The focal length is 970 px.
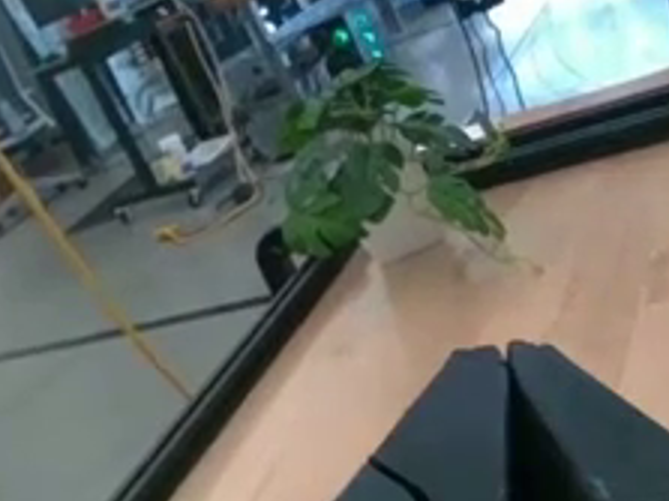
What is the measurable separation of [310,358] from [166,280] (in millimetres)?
3250

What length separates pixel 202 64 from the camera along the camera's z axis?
15.884 feet

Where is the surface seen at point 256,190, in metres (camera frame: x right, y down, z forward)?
(-0.349, -0.281, 4.495)

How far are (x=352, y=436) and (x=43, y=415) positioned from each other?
2818 millimetres

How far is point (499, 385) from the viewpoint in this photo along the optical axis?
0.093 m

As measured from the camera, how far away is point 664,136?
723mm

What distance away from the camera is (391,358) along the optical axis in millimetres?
603

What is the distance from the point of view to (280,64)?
15.866 ft

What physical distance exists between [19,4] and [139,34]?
72.3cm

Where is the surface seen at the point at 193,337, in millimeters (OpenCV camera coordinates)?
(-460, 284, 3288)

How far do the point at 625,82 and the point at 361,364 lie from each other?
0.390m

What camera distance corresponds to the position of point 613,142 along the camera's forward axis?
2.430ft

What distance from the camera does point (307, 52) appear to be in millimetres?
4841

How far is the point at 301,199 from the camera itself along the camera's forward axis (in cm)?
69.5

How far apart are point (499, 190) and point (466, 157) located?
0.056 metres

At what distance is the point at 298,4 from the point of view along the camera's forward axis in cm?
484.8

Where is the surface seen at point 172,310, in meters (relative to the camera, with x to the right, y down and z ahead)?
(-0.571, 0.209, 3.541)

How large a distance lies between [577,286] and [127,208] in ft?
14.884
